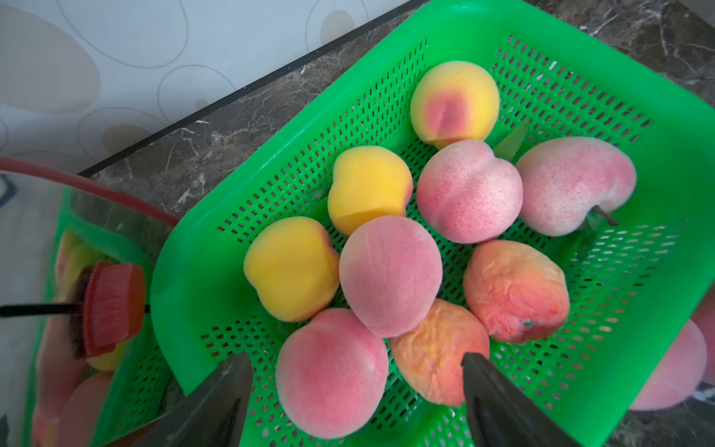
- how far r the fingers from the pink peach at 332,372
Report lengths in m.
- 0.074 m.
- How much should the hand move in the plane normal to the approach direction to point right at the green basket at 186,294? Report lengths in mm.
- Left 121 mm and down 37 mm.
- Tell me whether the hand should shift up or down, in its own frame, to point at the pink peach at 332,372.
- Down.
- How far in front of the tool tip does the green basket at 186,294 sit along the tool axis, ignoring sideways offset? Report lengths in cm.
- 7.7 cm.
